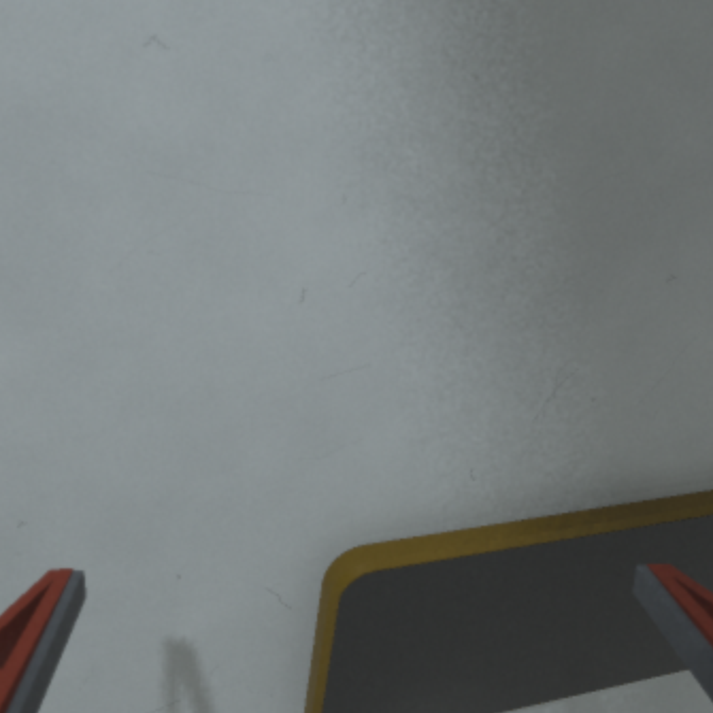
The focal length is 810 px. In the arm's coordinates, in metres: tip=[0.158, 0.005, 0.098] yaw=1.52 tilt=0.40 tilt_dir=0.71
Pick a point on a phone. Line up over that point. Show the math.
Phone: at (533, 607)
Where the gripper would land: (272, 396)
Error right in the image: about 0.066 m
Error up in the image: about -0.075 m
Image right, in the arm's axes = (cos(yaw), sin(yaw)) = (cos(1.52), sin(1.52)) = (0.051, 0.999)
Image up, in the arm's axes = (-sin(yaw), cos(yaw)) = (-0.999, 0.051)
Move = error right * image right + error up * image up = 0.066 * (0.051, 0.999) + (-0.075) * (-0.999, 0.051) = (0.078, 0.062) m
Target = tip + move = (0.158, 0.005) + (0.078, 0.062) = (0.236, 0.067) m
Length of the move = sqrt(0.078^2 + 0.062^2) = 0.100 m
Lined up before the move (within 0.02 m)? 0.100 >= 0.02, so no
